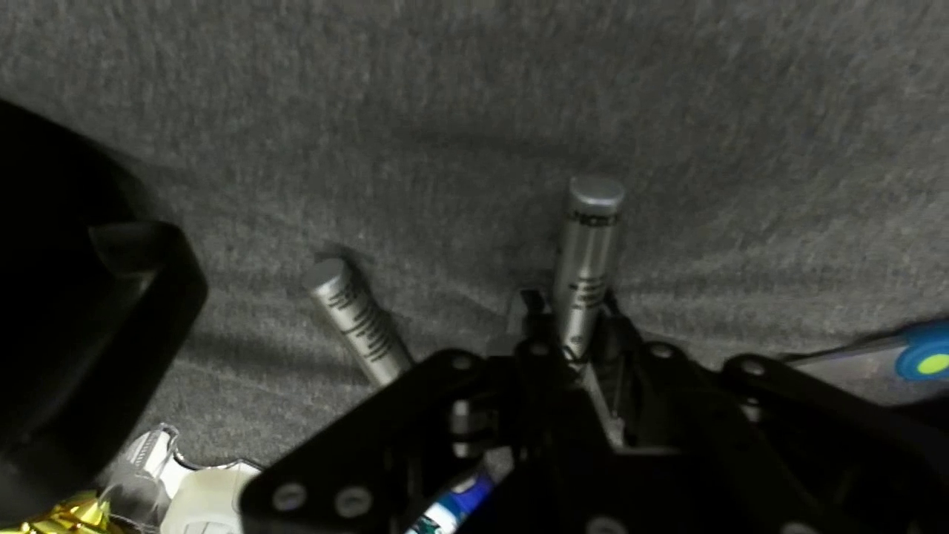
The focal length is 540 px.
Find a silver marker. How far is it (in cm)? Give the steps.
Pixel: (597, 193)
Endpoints: (557, 264), (612, 273)
Span in pixels = sqrt((612 - 557)^2 + (273 - 264)^2) = 56 px
True span ≈ 1.4 cm
Depth = focal length * true span / span in pixels = 540 * 1.4 / 56 = 13.5 cm
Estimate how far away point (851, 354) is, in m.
0.184
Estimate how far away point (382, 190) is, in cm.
15.2
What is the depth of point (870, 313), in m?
0.177
